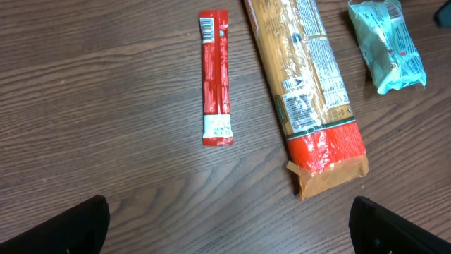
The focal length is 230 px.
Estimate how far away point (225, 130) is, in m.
0.251
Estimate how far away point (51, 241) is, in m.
0.066
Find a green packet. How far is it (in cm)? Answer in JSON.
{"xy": [390, 53], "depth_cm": 26.8}
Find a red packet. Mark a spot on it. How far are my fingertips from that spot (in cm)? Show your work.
Where the fingertips would meet: at (224, 208), depth ≈ 9.5 cm
Red packet: at (218, 136), depth ≈ 25.0 cm
Ahead = object depth - fingertip depth = 25.0 - 9.5 = 15.5 cm
Right of the fingertips ≈ -0.7 cm
Down from the fingertips ≈ -2.4 cm
Total distance = sqrt(ahead^2 + right^2 + down^2) = sqrt(15.5^2 + (-0.7)^2 + (-2.4)^2) = 15.7 cm
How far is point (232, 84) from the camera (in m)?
0.266
